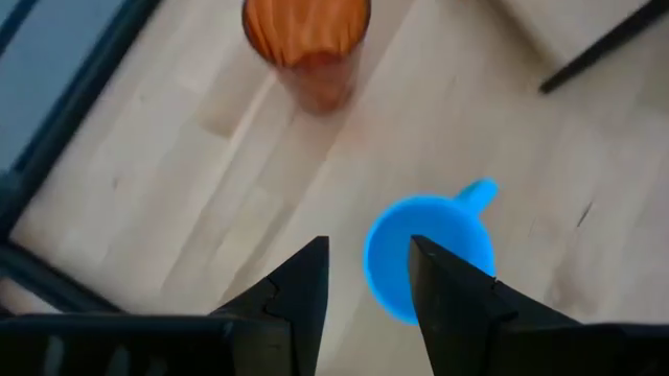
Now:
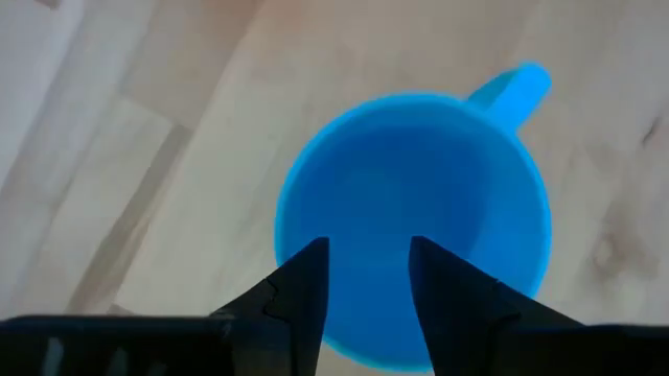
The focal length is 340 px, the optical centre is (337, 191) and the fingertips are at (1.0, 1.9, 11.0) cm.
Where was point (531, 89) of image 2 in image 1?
[488, 191]
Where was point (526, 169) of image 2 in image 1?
[482, 237]
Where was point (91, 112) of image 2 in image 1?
[240, 194]
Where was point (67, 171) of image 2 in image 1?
[225, 226]
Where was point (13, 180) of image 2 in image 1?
[195, 231]
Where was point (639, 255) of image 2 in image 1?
[580, 296]
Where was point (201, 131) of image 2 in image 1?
[300, 207]
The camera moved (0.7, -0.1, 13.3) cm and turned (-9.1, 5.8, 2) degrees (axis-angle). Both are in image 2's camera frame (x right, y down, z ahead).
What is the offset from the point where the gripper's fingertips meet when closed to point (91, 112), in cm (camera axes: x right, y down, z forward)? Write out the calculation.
Same point in image 1: (240, 194)
Lens distortion: small
With the camera's turn undone = (240, 194) rotated by (9.1, -5.8, -2) degrees = (199, 143)
Shift in x = 199 − 91 = 108 px
Pixels from centre = 199 − 337 = -138 px
Depth = (focal length × move right − pixels from centre × move ahead) ÷ shift = (340 × 0.7 − (-138) × 13.3) ÷ 108 = (238 − (-1835.4)) ÷ 108 = 2073.4 ÷ 108 = 19.2 cm
Right of the camera ≈ -14.1 cm
Down from the camera ≈ -4.6 cm
Offset = (right, down, depth) − fingertips = (-14.1, -4.6, 19.2) − (1.0, 1.9, 11.0) = (-15.1, -6.5, 8.2) cm
Between the fingers? no
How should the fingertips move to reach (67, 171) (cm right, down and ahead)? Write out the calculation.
Same point in image 1: (225, 226)
Lens distortion: small
With the camera's turn undone = (225, 226) rotated by (9.1, -5.8, -2) degrees = (186, 177)
Shift in x = 186 − 67 = 119 px
Pixels from centre = 186 − 337 = -151 px
Depth = (focal length × move right − pixels from centre × move ahead) ÷ shift = (340 × 0.7 − (-151) × 13.3) ÷ 119 = (238 − (-2008.3)) ÷ 119 = 2246.3 ÷ 119 = 18.9 cm
Right of the camera ≈ -15.2 cm
Down from the camera ≈ -1.1 cm
Offset = (right, down, depth) − fingertips = (-15.2, -1.1, 18.9) − (1.0, 1.9, 11.0) = (-16.2, -3.0, 7.9) cm
Between the fingers? no
